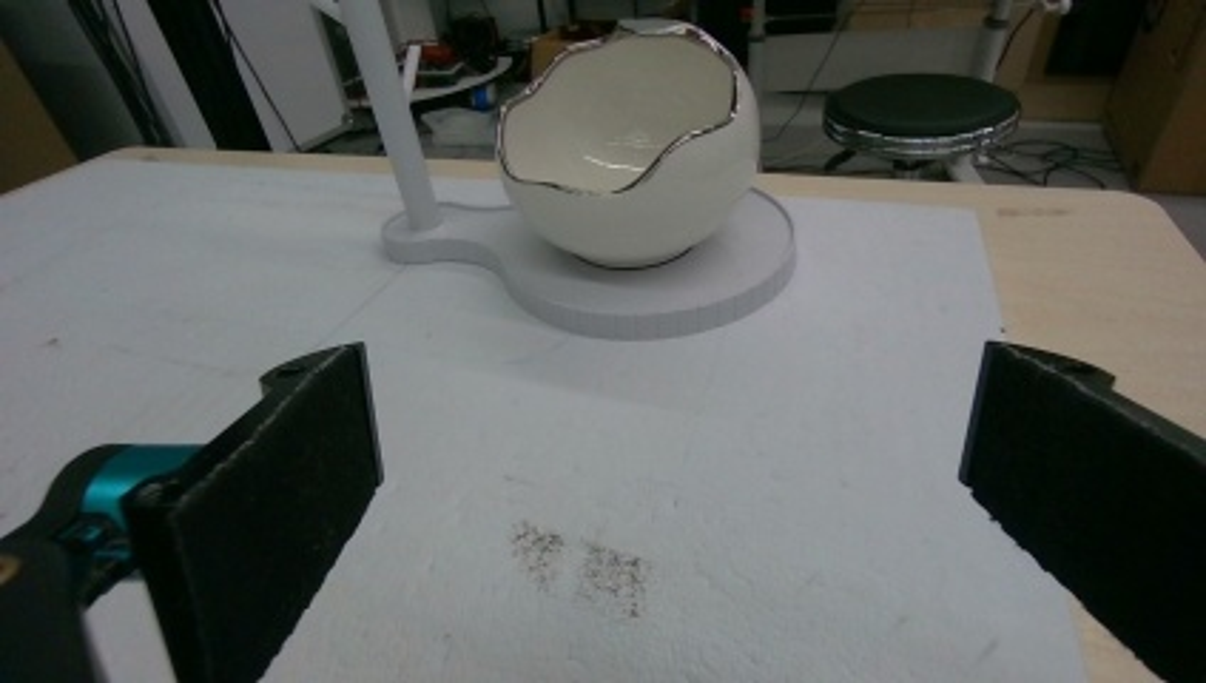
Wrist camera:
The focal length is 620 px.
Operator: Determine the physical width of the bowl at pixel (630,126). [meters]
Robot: 0.126 m
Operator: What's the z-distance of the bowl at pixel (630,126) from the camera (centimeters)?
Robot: 36.0 cm
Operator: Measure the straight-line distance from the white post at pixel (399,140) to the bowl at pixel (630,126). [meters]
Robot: 0.135 m
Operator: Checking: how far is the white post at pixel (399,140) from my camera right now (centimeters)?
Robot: 36.0 cm
